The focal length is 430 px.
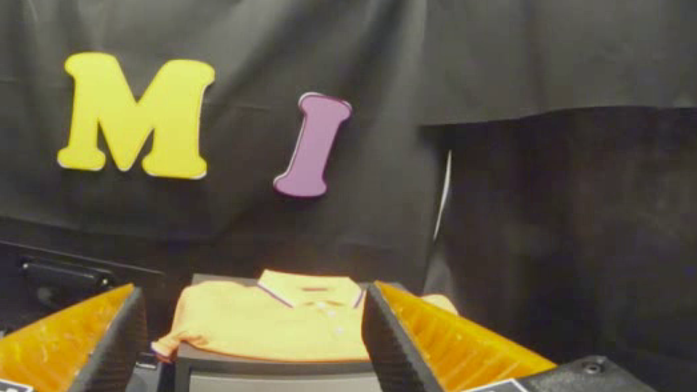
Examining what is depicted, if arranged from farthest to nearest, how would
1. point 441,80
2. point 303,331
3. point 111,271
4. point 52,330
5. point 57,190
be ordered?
point 441,80 → point 57,190 → point 111,271 → point 303,331 → point 52,330

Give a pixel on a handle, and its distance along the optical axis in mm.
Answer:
(60, 275), 602 mm

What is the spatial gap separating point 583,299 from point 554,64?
0.479m

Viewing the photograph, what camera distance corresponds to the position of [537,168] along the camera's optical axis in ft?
2.635

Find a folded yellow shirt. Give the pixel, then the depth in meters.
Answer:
(267, 324), 0.537 meters

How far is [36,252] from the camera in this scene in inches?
23.38

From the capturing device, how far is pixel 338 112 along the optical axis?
1.066 metres

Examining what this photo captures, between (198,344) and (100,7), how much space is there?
871 mm

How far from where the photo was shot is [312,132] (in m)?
1.048

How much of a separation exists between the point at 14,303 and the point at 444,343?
31.41 inches

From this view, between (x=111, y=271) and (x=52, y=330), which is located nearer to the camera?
(x=52, y=330)

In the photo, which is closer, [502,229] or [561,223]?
[561,223]

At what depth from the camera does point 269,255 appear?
1.074m

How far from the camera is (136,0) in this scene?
32.01 inches

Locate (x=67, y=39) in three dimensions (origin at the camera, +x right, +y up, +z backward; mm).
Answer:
(-639, 396, -765)

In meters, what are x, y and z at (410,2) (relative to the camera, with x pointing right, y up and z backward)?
(0.204, 0.627, -1.117)

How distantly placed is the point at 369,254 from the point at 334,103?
0.463 m

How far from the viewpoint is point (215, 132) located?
960mm

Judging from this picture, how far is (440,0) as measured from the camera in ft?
3.444
